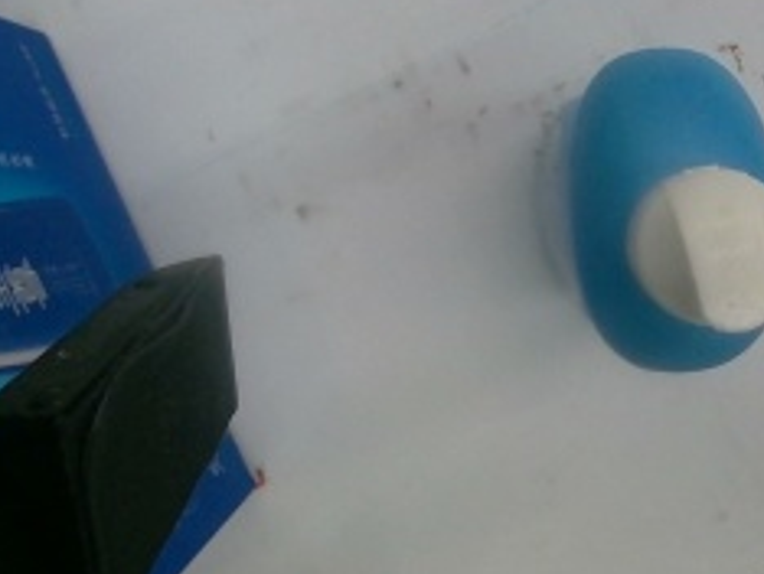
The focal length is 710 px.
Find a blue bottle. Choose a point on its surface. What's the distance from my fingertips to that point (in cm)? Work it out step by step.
Where the fingertips would meet: pixel (508, 285), depth ≈ 11.2 cm
Blue bottle: pixel (677, 233), depth ≈ 14.1 cm
Forward = object depth - fingertip depth = 14.1 - 11.2 = 2.9 cm
Right of the fingertips ≈ 3.7 cm
Down from the fingertips ≈ -0.9 cm
Distance = sqrt(forward^2 + right^2 + down^2) = sqrt(2.9^2 + 3.7^2 + (-0.9)^2) = 4.8 cm
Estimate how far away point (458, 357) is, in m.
0.34
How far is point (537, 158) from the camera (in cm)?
33.1
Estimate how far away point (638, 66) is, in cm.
18.0
